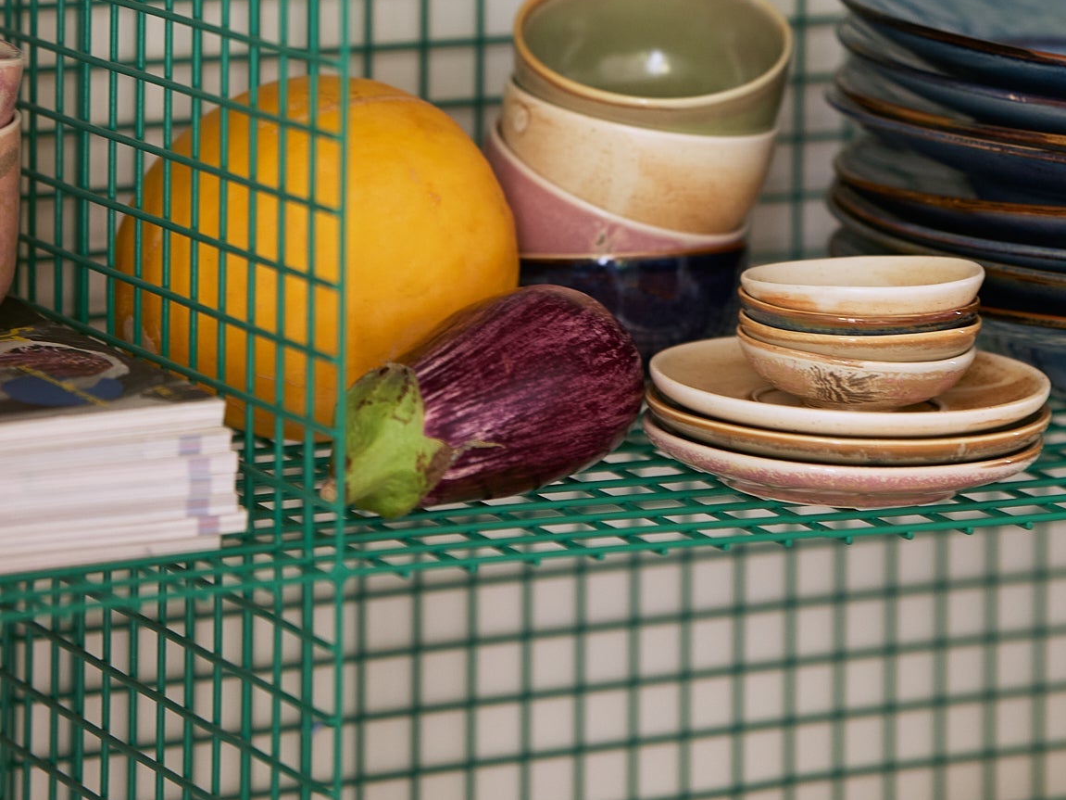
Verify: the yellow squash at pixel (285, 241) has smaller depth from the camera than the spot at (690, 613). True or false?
True
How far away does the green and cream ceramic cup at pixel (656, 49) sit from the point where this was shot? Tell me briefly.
It's 163 centimetres away.
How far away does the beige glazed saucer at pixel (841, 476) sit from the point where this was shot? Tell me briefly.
Maybe 144 centimetres.
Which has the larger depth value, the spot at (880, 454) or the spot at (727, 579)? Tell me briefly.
The spot at (727, 579), I'd say.
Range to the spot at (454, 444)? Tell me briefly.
Its depth is about 143 centimetres.
